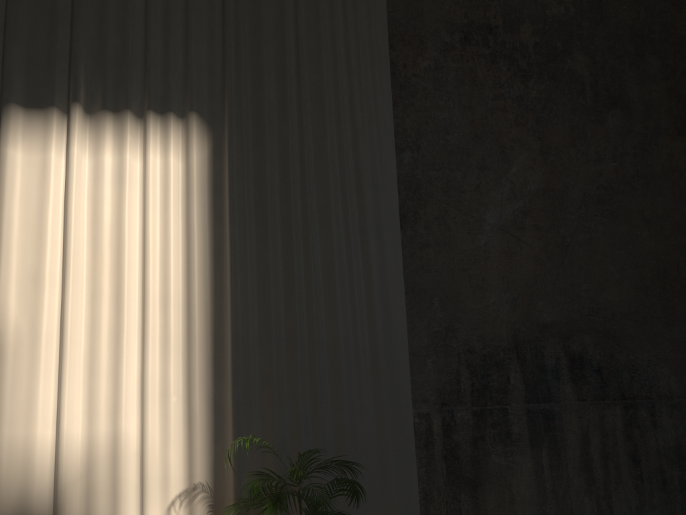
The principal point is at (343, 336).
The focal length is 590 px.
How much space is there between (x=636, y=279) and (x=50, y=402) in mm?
5708

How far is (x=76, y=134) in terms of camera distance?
5.24 metres

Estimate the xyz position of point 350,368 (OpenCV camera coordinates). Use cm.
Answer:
(7, 28, 531)

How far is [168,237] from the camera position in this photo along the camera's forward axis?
525 centimetres

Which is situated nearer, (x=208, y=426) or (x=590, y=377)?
(x=208, y=426)

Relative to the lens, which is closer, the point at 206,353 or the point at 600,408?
the point at 206,353

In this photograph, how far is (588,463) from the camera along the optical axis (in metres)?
5.66

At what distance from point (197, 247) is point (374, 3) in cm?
316

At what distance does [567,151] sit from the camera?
20.4 feet

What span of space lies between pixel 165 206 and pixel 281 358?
173 cm

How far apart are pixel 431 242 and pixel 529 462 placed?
231cm

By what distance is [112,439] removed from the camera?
489 centimetres

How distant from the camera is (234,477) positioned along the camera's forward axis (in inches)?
194

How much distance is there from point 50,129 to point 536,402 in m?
5.14

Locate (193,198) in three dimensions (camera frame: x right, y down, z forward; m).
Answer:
(-1.35, -1.25, 5.33)

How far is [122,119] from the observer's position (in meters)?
5.39

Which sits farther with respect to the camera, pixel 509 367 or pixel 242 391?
pixel 509 367

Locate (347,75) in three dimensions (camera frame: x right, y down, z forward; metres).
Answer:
(0.04, -2.60, 5.84)

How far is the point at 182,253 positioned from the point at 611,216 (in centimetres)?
438

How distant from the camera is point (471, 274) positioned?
5819mm

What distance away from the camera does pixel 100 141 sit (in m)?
5.33
